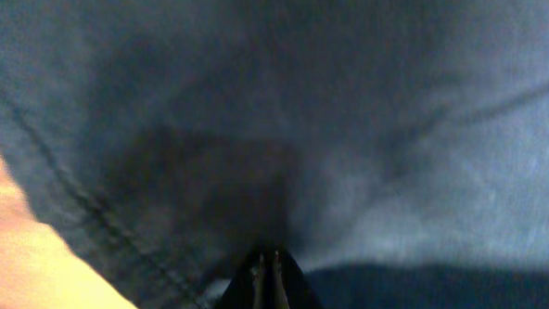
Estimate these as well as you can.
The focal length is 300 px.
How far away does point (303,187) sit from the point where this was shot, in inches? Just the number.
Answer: 3.5
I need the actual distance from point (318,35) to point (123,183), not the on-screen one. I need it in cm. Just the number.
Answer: 6.9
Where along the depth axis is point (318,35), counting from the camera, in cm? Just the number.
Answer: 7.3
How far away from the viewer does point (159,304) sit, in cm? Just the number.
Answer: 10.2
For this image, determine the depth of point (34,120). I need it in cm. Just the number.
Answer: 8.0
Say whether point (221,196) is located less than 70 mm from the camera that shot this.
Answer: Nope.
